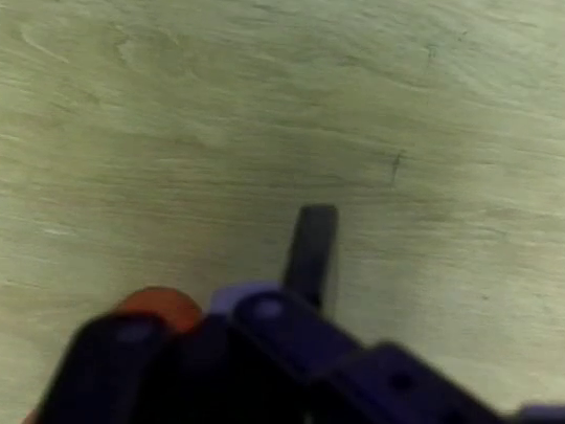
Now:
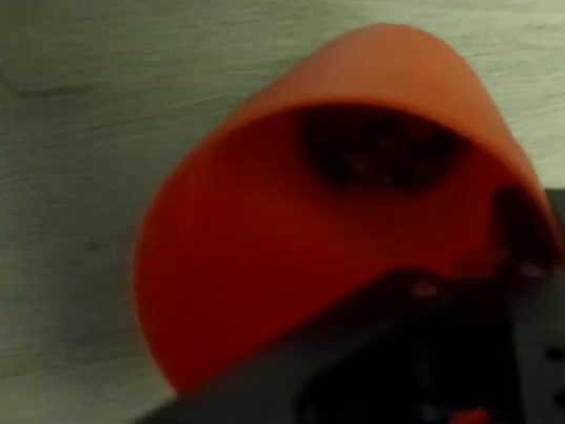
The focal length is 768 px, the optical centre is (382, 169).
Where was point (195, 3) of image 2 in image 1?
[61, 352]
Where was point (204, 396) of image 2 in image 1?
on the gripper
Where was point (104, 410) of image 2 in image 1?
out of view
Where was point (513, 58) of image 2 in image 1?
out of view
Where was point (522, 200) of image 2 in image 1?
on the gripper
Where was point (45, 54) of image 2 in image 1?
out of view
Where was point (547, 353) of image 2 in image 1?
on the gripper
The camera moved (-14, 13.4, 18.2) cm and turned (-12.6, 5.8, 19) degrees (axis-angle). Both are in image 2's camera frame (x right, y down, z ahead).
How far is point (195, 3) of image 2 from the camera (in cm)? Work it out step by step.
Same point in image 1: (61, 352)
Lens distortion: small
Without the rotation = (61, 352) rotated by (12.6, -5.8, -19) degrees = (34, 293)
Parallax in y = 293 − 3 = 290 px
Pixels from centre = 293 − 169 = 124 px
Depth = (focal length × move down − pixels from centre × move ahead) ÷ parallax = (768 × 13.4 − 124 × 18.2) ÷ 290 = (10291.2 − 2256.8) ÷ 290 = 8034.4 ÷ 290 = 27.7 cm
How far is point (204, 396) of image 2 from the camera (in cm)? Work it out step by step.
Same point in image 1: it moves with the camera, so can't triangulate
Depth by eye ≈ 9.5 cm
